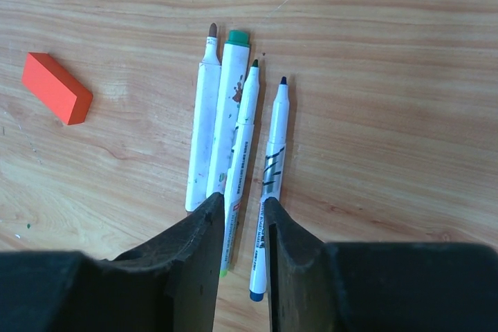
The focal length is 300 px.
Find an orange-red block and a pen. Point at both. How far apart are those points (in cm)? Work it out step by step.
Orange-red block: pixel (47, 79), depth ≈ 19.7 cm
Pen: pixel (277, 137), depth ≈ 15.2 cm
Offset in the image plane ≈ 15.7 cm
Depth offset = 19.7 - 15.2 = 4.5 cm
Total distance = sqrt(offset in the image plane^2 + depth offset^2) = sqrt(15.7^2 + 4.5^2) = 16.3 cm
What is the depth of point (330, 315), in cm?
3.7
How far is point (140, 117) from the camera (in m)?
0.192
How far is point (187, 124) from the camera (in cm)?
18.0
